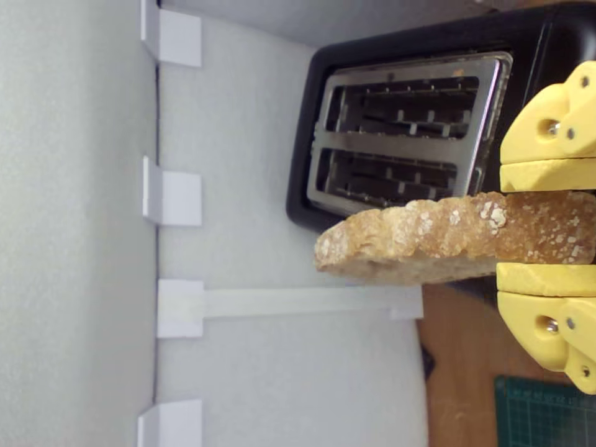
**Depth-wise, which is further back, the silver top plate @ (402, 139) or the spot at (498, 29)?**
silver top plate @ (402, 139)

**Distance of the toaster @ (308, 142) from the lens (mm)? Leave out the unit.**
607

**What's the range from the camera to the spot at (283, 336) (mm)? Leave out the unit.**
653

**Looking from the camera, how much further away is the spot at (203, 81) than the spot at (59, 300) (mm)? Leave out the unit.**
245

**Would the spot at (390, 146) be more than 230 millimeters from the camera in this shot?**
Yes

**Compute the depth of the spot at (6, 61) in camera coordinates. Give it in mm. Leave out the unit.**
412

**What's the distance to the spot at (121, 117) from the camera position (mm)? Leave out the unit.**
539

